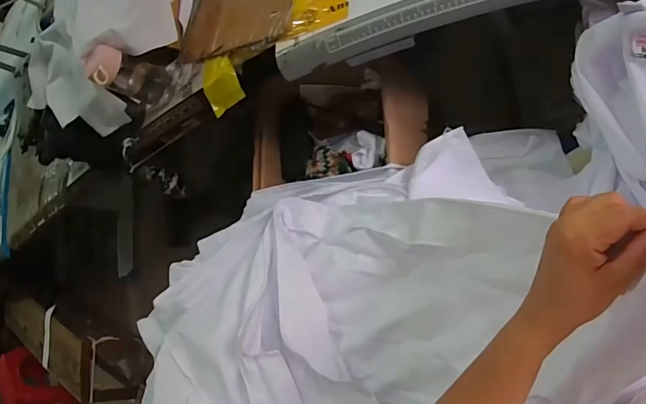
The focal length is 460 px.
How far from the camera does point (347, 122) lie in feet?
3.07

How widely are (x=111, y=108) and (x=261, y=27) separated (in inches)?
13.53

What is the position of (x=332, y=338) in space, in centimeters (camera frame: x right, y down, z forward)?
(0.8, 18.3, 61.7)

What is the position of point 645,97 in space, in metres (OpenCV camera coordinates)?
(0.381, -0.144, 0.458)

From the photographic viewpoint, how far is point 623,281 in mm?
248

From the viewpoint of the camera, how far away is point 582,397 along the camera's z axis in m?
0.31

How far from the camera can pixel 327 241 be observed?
682 millimetres

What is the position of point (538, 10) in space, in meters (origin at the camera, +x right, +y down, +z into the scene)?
(0.535, -0.536, 1.080)

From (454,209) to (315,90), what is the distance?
0.60m

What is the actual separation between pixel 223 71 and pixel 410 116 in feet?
1.18

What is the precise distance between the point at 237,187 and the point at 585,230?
4.902 ft

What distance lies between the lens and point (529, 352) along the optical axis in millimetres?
292

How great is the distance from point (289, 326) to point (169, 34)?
0.58 metres

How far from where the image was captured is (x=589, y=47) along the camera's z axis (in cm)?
51.7

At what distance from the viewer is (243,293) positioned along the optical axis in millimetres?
669

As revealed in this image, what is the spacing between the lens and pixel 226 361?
2.048 feet

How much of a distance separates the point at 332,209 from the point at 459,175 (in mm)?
206

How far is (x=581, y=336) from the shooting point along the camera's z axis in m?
0.37
